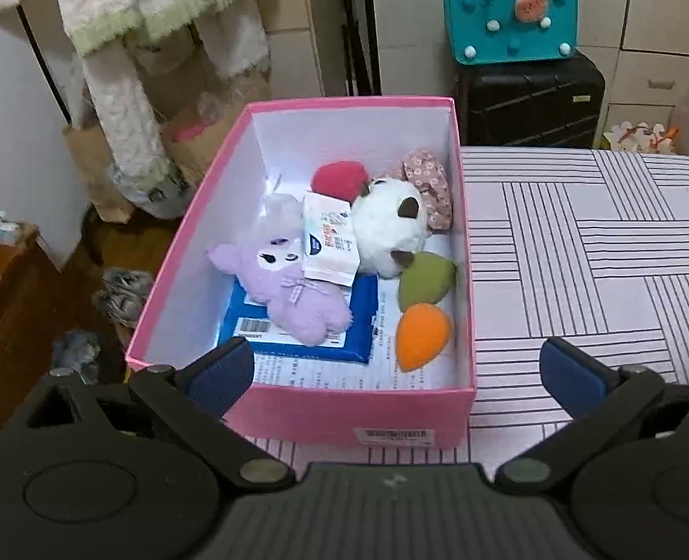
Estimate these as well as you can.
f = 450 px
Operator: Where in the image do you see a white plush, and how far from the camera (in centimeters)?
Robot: (391,224), 35.2cm
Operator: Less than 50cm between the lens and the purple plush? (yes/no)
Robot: Yes
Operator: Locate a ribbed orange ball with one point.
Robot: Not visible
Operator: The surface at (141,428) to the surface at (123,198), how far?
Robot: 135.1cm
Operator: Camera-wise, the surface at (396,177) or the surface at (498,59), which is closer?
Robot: The surface at (396,177)
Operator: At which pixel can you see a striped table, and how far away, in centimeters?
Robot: (616,251), 38.0cm
